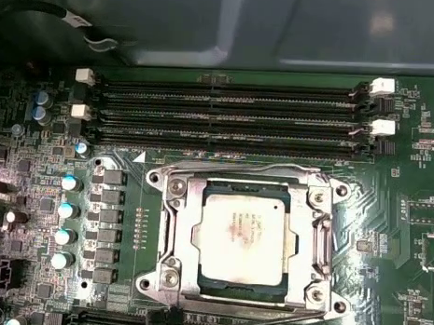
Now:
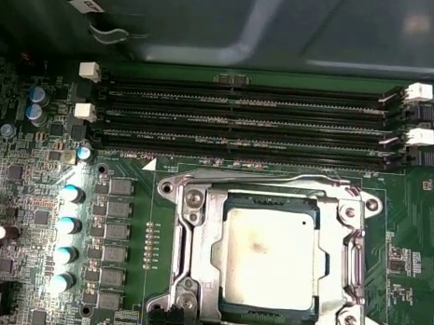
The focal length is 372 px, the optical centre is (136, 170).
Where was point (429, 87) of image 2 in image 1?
[391, 81]
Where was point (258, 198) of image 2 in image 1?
[236, 186]
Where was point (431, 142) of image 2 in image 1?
[391, 131]
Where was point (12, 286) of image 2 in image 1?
[22, 263]
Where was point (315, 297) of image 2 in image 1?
[285, 274]
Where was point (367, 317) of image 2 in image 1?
[333, 292]
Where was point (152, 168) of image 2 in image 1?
[142, 160]
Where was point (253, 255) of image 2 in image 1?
[229, 236]
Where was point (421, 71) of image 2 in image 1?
[389, 66]
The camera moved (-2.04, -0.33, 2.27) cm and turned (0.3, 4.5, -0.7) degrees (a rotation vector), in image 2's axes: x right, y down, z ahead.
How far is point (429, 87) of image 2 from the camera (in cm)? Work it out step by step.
Same point in image 1: (391, 81)
Lens distortion: too large to triangulate
Estimated depth: about 15.9 cm
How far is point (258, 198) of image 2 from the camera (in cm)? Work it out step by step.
Same point in image 1: (236, 186)
Lens distortion: small
Without the rotation = (236, 186) rotated by (-0.3, -4.5, 0.7) degrees = (205, 189)
Shift in x = 205 - 258 = -53 px
Pixels from centre = 205 - 136 = 69 px
Depth = (focal length * move right - pixels from centre * move ahead) / shift = (372 * (-2.04) - 69 * 2.27) / (-53) = (-758.88 - 156.63) / (-53) = -915.51 / (-53) = 17.3 cm
